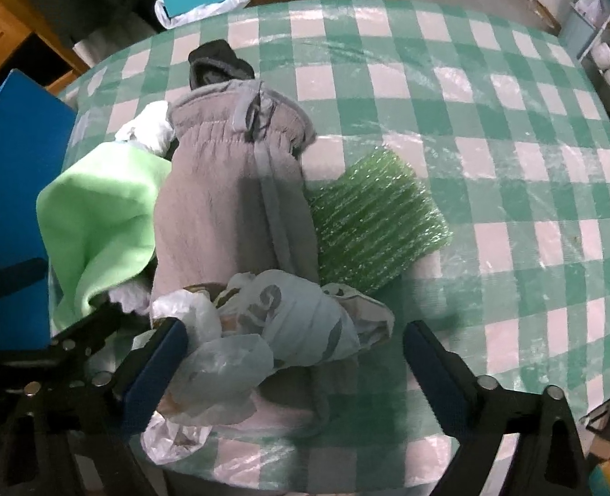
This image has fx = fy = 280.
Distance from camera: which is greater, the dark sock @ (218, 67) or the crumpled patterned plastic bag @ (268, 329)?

dark sock

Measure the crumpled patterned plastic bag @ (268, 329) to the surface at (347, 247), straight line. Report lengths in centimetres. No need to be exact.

8

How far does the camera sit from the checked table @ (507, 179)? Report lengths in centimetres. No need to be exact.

17

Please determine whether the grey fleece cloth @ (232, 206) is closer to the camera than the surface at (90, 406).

no

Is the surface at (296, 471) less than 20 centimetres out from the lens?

yes

